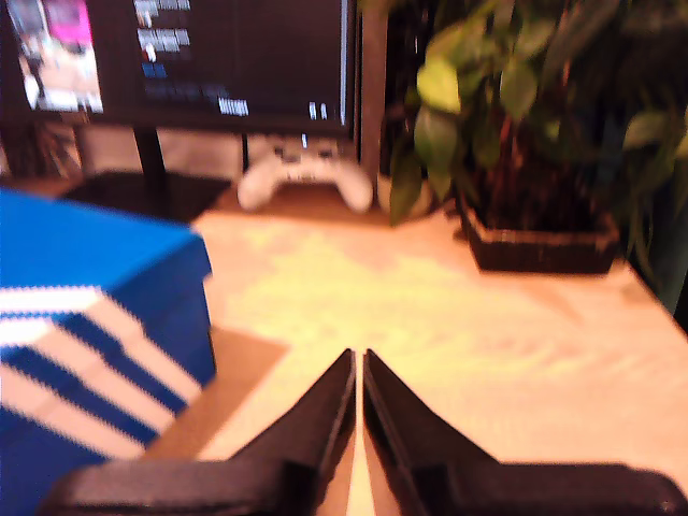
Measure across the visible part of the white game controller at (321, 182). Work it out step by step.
True size: about 15.4 cm
Edge pixels: (240, 181), (371, 184)
Apparent size = sqrt((371 - 240)^2 + (184 - 181)^2) = 131 px
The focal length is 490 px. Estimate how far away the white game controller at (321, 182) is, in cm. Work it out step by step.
Depth = focal length * true size / apparent size = 490 * 15.4 / 131 = 57.6 cm
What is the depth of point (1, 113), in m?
0.502
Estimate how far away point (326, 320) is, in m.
0.389
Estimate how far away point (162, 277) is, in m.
0.258
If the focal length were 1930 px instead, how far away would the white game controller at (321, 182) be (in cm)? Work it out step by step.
Depth = focal length * true size / apparent size = 1930 * 15.4 / 131 = 226.9 cm
